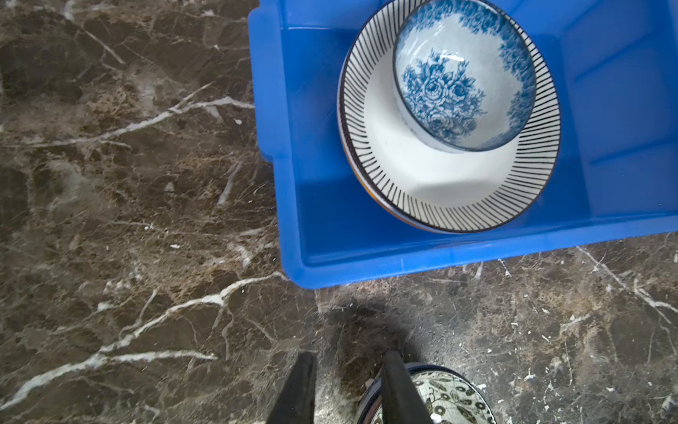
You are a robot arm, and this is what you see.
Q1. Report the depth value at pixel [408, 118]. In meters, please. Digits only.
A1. 0.193

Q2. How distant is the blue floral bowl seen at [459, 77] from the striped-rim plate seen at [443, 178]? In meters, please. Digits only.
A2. 0.088

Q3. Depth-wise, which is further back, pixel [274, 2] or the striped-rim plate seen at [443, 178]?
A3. striped-rim plate seen at [443, 178]

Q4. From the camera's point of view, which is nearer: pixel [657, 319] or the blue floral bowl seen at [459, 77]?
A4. blue floral bowl seen at [459, 77]

